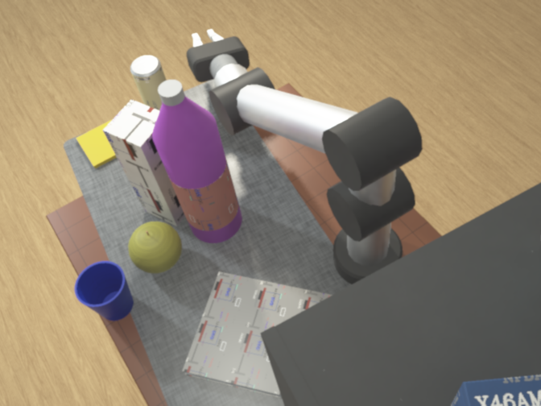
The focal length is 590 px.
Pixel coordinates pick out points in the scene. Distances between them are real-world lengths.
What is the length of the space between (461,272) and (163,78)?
30.18 inches

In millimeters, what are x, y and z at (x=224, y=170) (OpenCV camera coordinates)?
(-67, -47, 859)

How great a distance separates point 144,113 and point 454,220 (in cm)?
138.1

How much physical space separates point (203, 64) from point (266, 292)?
1.380ft

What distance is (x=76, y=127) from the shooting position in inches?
94.31

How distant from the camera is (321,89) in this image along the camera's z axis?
7.785ft

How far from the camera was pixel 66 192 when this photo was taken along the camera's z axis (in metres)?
2.217

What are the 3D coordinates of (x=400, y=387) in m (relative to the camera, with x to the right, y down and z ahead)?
(0.083, 0.118, 0.372)

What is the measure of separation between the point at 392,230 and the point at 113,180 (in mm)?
503

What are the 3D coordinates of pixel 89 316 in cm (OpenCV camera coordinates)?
(-57.7, 36.5, 192.1)

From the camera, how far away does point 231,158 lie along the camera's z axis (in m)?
1.070

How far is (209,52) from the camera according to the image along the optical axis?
3.433 ft

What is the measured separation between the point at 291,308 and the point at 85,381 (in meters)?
1.159

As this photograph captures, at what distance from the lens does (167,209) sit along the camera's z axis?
95.9cm

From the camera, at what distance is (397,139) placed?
0.662 meters

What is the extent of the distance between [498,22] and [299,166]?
185.1 cm

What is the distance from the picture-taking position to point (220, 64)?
1019 millimetres

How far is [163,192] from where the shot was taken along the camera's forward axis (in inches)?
36.35
